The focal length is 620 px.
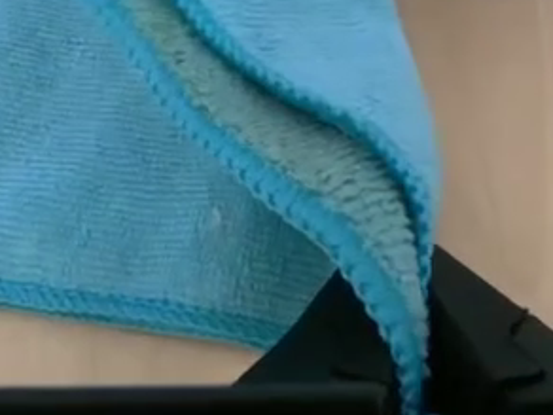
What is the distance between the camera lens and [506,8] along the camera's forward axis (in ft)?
0.514

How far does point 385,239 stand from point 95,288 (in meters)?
0.077

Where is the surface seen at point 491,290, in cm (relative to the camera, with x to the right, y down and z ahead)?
(2.9, 1.1, 8.1)

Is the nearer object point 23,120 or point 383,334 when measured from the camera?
point 383,334

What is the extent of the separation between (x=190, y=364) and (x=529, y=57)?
11.0cm

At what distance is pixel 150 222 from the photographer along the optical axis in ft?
0.475

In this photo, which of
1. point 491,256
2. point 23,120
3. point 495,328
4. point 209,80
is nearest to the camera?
point 495,328

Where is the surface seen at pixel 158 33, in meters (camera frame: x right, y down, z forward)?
(-0.021, -0.031, 0.109)

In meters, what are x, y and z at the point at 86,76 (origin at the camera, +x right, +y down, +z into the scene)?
(-0.049, -0.034, 0.162)

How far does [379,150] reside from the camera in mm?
96

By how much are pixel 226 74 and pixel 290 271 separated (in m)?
0.048

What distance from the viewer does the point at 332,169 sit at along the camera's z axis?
95mm

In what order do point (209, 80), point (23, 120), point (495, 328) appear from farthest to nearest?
point (23, 120) > point (209, 80) > point (495, 328)

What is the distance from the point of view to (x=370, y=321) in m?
0.074

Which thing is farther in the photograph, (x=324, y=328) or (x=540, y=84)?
(x=540, y=84)

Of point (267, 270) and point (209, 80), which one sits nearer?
point (209, 80)

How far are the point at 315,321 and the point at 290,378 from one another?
0.045 ft

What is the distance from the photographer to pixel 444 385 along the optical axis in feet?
0.240

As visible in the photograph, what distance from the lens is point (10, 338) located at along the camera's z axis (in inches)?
5.52

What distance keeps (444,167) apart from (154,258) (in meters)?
0.069

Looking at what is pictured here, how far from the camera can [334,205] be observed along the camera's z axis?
0.298 ft

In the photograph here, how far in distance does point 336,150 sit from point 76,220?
0.247 ft

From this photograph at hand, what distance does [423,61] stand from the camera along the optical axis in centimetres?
15.3
